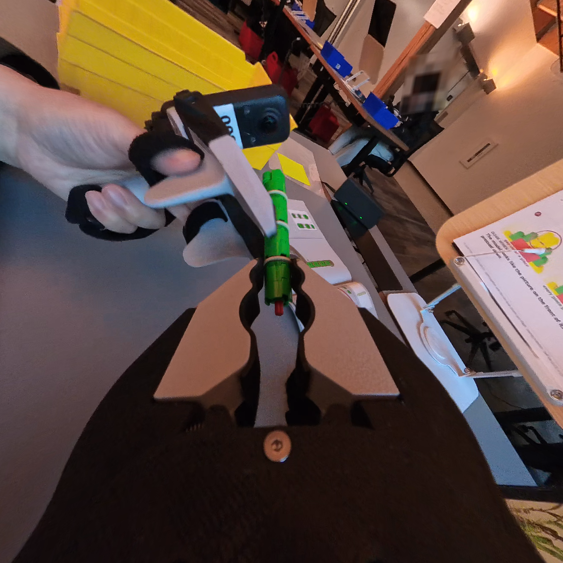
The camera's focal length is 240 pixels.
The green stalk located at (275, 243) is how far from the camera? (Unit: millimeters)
137 millimeters
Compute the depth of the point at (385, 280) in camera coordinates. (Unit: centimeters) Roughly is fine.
51 centimeters
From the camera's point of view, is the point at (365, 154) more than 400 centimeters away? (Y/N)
N
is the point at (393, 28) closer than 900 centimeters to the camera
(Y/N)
Y
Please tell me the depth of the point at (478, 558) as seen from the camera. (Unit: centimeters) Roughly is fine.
4 centimeters
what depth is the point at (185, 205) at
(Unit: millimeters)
188 millimeters
